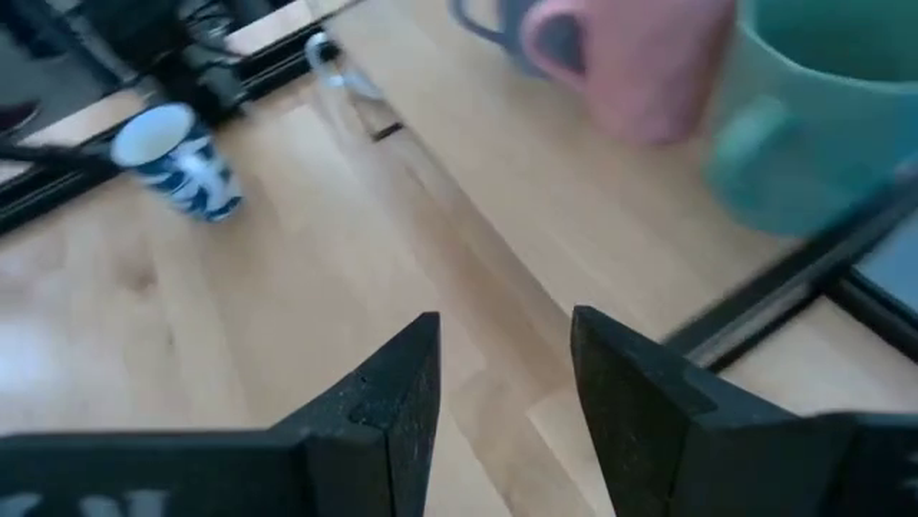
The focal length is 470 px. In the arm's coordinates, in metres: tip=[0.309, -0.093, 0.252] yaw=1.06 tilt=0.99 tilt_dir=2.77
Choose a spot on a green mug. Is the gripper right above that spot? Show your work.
Green mug: at (818, 95)
Where the gripper would land: (553, 501)
Error right in the picture ≈ 0.114 m
Error up in the picture ≈ 0.094 m
Picture right, in the arm's axes = (cos(yaw), sin(yaw)) = (cos(1.06), sin(1.06)) = (0.489, 0.872)
Picture up, in the arm's axes = (-sin(yaw), cos(yaw)) = (-0.872, 0.489)
Move = error right × picture right + error up × picture up = 0.114 × (0.489, 0.872) + 0.094 × (-0.872, 0.489) = (-0.026, 0.145) m
Target = tip + move = (0.309, -0.093) + (-0.026, 0.145) = (0.283, 0.052) m
Length of the move = √((-0.026)² + 0.145²) = 0.147 m
Lined up (within 0.02 m)? 0.147 ≥ 0.02, so no
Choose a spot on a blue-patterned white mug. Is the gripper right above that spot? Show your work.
Blue-patterned white mug: at (164, 145)
Where the gripper would land: (553, 501)
Error right in the picture ≈ -0.320 m
Error up in the picture ≈ 0.287 m
Picture right, in the arm's axes = (cos(yaw), sin(yaw)) = (cos(1.06), sin(1.06)) = (0.489, 0.872)
Picture up, in the arm's axes = (-sin(yaw), cos(yaw)) = (-0.872, 0.489)
Move = error right × picture right + error up × picture up = -0.320 × (0.489, 0.872) + 0.287 × (-0.872, 0.489) = (-0.407, -0.139) m
Target = tip + move = (0.309, -0.093) + (-0.407, -0.139) = (-0.098, -0.232) m
Length of the move = √((-0.407)² + (-0.139)²) = 0.430 m
Lined up (within 0.02 m)? 0.430 ≥ 0.02, so no
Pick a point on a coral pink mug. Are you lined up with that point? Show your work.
Coral pink mug: at (654, 40)
Where the gripper would land: (553, 501)
Error right in the picture ≈ 0.075 m
Error up in the picture ≈ 0.159 m
Picture right, in the arm's axes = (cos(yaw), sin(yaw)) = (cos(1.06), sin(1.06)) = (0.489, 0.872)
Picture up, in the arm's axes = (-sin(yaw), cos(yaw)) = (-0.872, 0.489)
Move = error right × picture right + error up × picture up = 0.075 × (0.489, 0.872) + 0.159 × (-0.872, 0.489) = (-0.102, 0.143) m
Target = tip + move = (0.309, -0.093) + (-0.102, 0.143) = (0.207, 0.050) m
Length of the move = √((-0.102)² + 0.143²) = 0.176 m
Lined up (within 0.02 m)? 0.176 ≥ 0.02, so no
